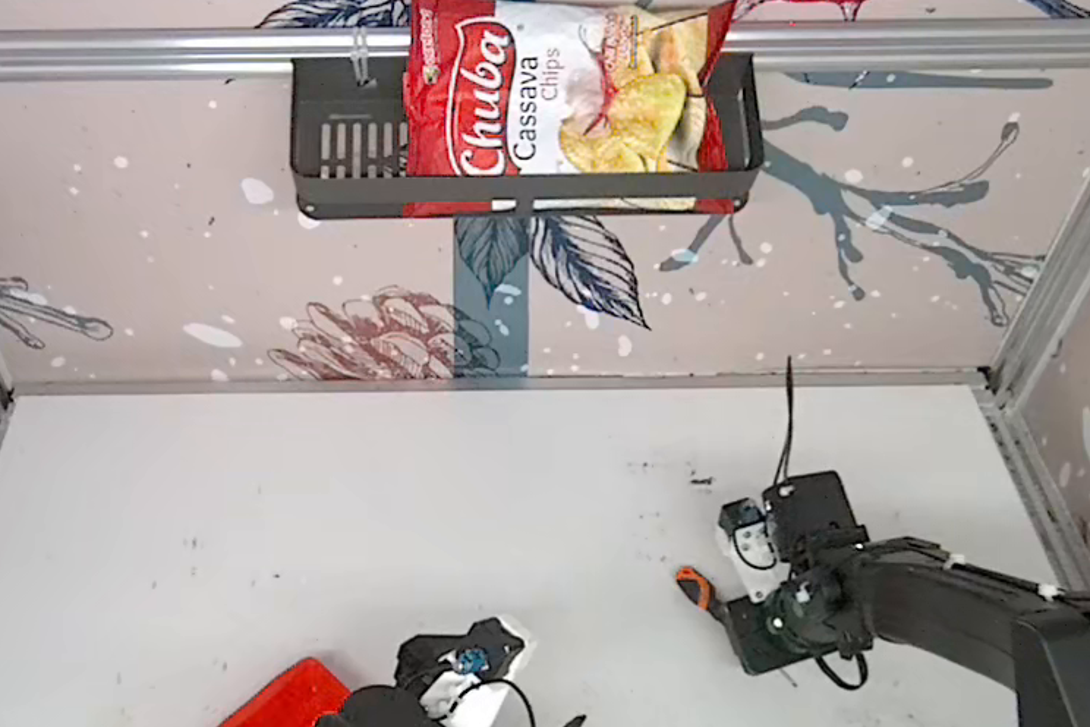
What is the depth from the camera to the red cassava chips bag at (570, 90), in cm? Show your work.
Edge pixels: (568, 176), (572, 3)
Actual size ≈ 13.5 cm
Size in the image = √((572 − 568)² + (176 − 3)²) = 173 px
Focal length ≈ 1060 px
Distance from the camera = focal length × actual size / size in the image = 1060 × 13.5 / 173 = 82.7 cm
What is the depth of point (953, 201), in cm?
109.9
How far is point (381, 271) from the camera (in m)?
1.179
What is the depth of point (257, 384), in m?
1.270
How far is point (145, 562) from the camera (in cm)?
108.0
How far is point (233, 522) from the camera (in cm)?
111.7
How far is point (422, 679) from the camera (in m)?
0.740
